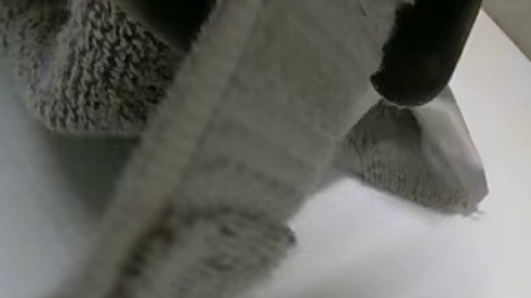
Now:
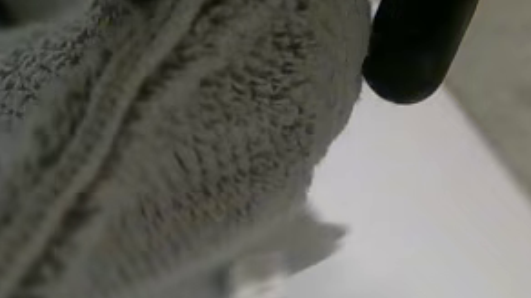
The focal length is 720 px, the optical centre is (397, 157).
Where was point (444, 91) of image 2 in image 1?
out of view
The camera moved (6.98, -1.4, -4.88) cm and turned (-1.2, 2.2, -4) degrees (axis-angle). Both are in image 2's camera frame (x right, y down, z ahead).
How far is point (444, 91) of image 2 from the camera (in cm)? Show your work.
In image 1: out of view, so can't triangulate
Estimated depth ≈ 73.5 cm
